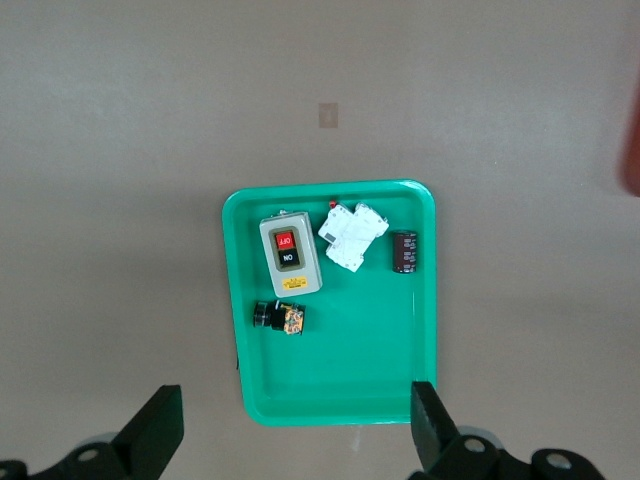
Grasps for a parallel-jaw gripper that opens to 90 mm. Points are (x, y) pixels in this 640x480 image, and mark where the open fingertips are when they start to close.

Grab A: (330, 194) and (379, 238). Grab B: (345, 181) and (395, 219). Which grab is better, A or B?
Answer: A

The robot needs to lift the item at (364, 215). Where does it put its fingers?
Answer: [[321, 212], [370, 249]]

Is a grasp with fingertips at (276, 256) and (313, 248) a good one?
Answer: No

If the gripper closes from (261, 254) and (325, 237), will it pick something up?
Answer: Yes

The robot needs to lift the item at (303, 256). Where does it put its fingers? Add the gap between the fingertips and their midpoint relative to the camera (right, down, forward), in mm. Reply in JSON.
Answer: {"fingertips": [[263, 260], [326, 244]], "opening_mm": 85, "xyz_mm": [-36, 11, 496]}

